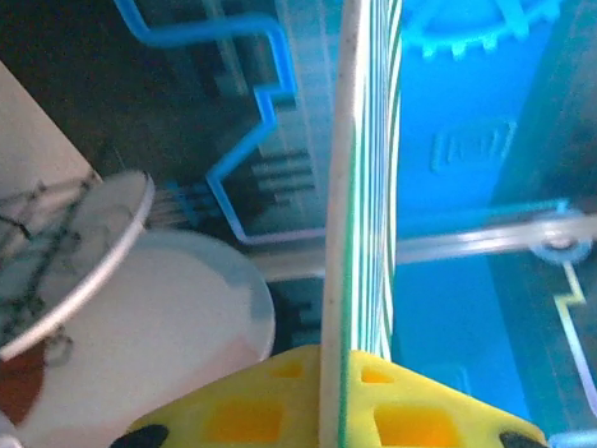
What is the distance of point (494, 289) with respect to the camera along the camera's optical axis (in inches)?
35.48

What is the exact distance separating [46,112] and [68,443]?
14.86 inches

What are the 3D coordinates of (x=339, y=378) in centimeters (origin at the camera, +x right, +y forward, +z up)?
(0.6, 6.6, -2.0)

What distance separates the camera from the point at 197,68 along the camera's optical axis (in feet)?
1.803

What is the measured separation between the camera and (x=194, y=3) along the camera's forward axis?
475 mm

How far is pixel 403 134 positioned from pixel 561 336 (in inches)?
18.66

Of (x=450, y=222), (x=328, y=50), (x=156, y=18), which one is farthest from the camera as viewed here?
(x=450, y=222)

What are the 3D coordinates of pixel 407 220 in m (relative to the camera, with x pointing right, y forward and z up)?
(0.198, 0.894, 0.007)

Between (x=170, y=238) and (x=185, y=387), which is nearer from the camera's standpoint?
(x=185, y=387)

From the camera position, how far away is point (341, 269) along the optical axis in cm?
7.1

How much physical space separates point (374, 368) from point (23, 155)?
559mm

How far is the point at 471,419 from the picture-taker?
2.58 inches

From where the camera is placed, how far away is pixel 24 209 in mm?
530

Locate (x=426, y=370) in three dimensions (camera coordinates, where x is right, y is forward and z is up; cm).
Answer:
(22.1, 85.9, -25.2)

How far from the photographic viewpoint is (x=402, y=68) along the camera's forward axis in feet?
1.864

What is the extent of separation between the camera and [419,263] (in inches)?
37.37

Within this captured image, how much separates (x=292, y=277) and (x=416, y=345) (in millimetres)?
261

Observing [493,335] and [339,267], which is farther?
[493,335]

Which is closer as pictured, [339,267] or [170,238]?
[339,267]

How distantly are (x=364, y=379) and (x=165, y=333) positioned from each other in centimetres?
41.2

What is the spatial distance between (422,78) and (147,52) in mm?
317

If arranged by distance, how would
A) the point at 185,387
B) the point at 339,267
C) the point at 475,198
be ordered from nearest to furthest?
the point at 339,267 → the point at 185,387 → the point at 475,198

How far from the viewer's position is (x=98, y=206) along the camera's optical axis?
0.447m
